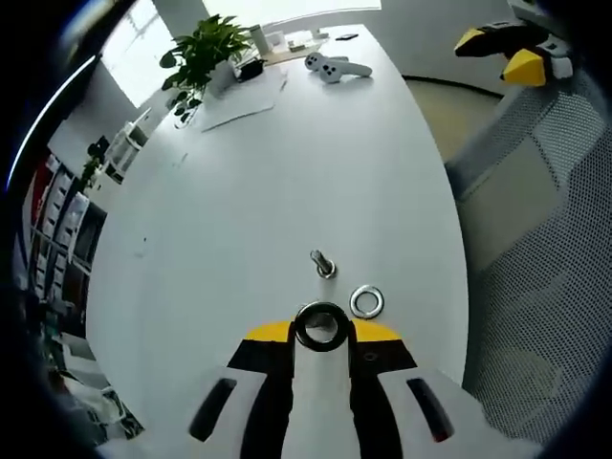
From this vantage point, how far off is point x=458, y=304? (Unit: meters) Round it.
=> Approximately 0.17 m.
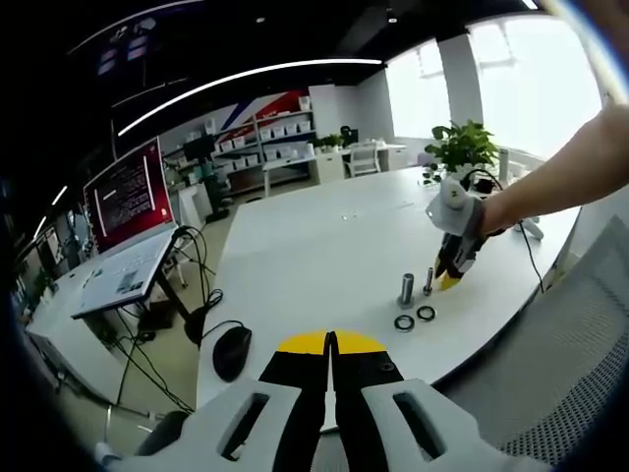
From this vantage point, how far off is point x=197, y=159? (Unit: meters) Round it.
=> Approximately 3.38 m.
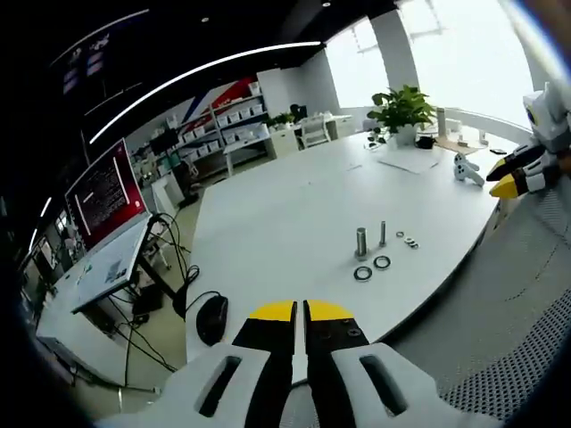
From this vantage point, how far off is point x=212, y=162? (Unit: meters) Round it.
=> Approximately 4.84 m.
